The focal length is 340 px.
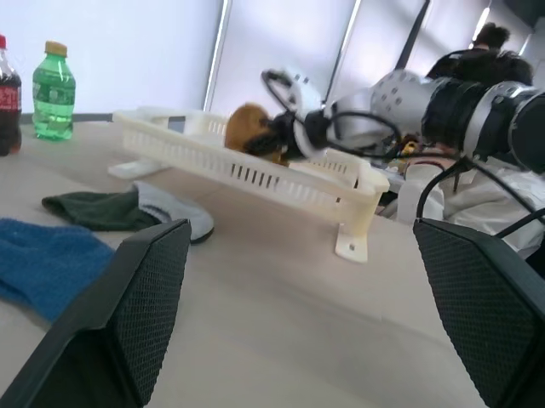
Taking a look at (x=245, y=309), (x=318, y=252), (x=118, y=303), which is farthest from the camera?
(x=318, y=252)

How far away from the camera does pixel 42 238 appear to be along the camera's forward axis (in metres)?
0.28

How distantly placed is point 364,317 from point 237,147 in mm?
256

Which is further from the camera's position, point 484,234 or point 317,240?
point 317,240

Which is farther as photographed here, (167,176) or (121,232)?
(167,176)

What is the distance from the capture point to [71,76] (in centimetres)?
55.6

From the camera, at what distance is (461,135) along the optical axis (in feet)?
0.97

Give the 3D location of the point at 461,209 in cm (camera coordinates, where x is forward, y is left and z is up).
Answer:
(92.5, -52.2, -0.5)

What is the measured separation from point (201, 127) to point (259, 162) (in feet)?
1.03

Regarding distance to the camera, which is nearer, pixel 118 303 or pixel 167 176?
pixel 118 303

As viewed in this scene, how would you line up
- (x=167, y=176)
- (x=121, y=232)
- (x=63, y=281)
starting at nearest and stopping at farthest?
1. (x=63, y=281)
2. (x=121, y=232)
3. (x=167, y=176)

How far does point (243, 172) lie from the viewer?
0.40 m

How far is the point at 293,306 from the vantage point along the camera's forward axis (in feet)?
1.03

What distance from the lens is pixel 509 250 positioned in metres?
0.07

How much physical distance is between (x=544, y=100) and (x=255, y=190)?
286mm

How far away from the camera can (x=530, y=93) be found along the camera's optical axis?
25.9cm

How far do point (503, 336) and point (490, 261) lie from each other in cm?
1.4

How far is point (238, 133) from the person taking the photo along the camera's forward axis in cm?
43.3

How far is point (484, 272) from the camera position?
0.07 meters

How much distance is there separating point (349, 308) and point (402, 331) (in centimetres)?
5.2

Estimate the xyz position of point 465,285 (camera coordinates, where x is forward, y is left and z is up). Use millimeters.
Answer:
(75, -43, -18)

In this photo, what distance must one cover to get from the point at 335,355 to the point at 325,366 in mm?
18

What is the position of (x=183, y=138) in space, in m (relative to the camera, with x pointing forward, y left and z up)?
(0.405, 0.109, 0.084)
